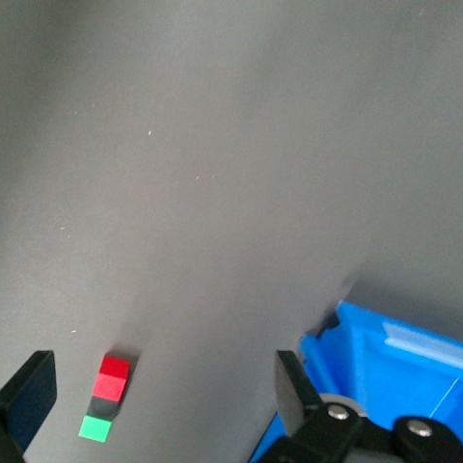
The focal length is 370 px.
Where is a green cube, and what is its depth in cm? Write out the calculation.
Pixel: (95, 428)
Endpoints: (82, 425), (108, 432)
Span in the image = √((108 − 82)² + (432 − 425)²) = 27 px
Physical span ≈ 3.5 cm
Distance from the camera = focal length × physical span / span in the image = 370 × 3.5 / 27 = 48.0 cm
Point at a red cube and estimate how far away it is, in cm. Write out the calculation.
Pixel: (112, 378)
Endpoints: (105, 398), (118, 359)
Span in the image = √((118 − 105)² + (398 − 359)²) = 41 px
Physical span ≈ 4.8 cm
Distance from the camera = focal length × physical span / span in the image = 370 × 4.8 / 41 = 43.3 cm
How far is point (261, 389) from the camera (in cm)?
49.6
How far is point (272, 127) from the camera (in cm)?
39.4
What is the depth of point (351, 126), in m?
0.395
